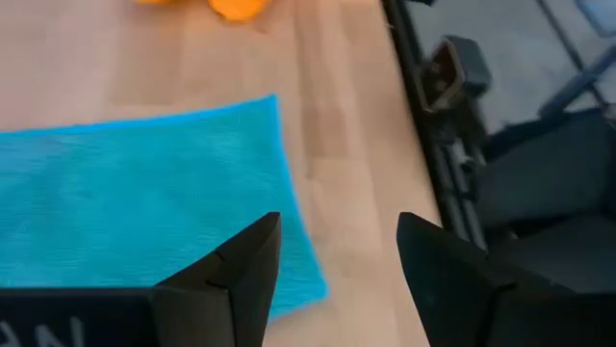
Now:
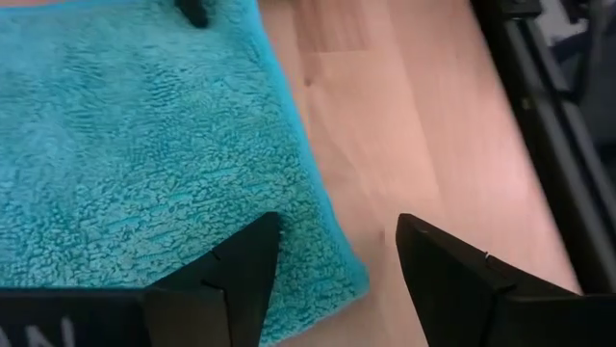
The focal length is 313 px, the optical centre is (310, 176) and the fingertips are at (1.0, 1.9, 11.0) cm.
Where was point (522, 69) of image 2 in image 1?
[440, 176]
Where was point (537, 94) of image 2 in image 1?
[448, 193]
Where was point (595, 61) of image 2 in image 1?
[478, 175]
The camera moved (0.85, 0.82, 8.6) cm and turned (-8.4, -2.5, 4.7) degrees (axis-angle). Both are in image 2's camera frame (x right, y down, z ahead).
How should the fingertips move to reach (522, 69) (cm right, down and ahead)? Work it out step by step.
In image 1: (440, 176)
Lens distortion: small
Corrected for the turn = (440, 176) rotated by (8.4, 2.5, -4.7) degrees = (456, 118)
Shift in x = 456 − 522 = -66 px
Pixels from centre = 456 − 310 = 146 px
Depth = (focal length × move right − pixels from centre × move ahead) ÷ shift = (313 × 0.85 − 146 × 8.6) ÷ (-66) = (266.05 − 1255.6) ÷ (-66) = -989.55 ÷ (-66) = 15.0 cm
Right of the camera ≈ 10.3 cm
Down from the camera ≈ -5.2 cm
Offset = (right, down, depth) − fingertips = (10.3, -5.2, 15.0) − (1.0, 1.9, 11.0) = (9.3, -7.1, 4.0) cm
Would closing now pinch that exact spot? no
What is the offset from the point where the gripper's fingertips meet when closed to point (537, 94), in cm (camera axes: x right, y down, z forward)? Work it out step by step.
In image 1: (448, 193)
Lens distortion: small
Corrected for the turn = (448, 193) rotated by (8.4, 2.5, -4.7) degrees = (465, 135)
Shift in x = 465 − 537 = -72 px
Pixels from centre = 465 − 310 = 155 px
Depth = (focal length × move right − pixels from centre × move ahead) ÷ shift = (313 × 0.85 − 155 × 8.6) ÷ (-72) = (266.05 − 1333) ÷ (-72) = -1066.95 ÷ (-72) = 14.8 cm
Right of the camera = (x − centre x) × depth ÷ focal length = (537 − 310) × 14.8 ÷ 313 = 10.7 cm
Down from the camera = (y − centre y) × depth ÷ focal length = (94 − 176) × 14.8 ÷ 313 = -3.9 cm
Offset = (right, down, depth) − fingertips = (10.7, -3.9, 14.8) − (1.0, 1.9, 11.0) = (9.7, -5.8, 3.8) cm
Would closing now pinch that exact spot? no
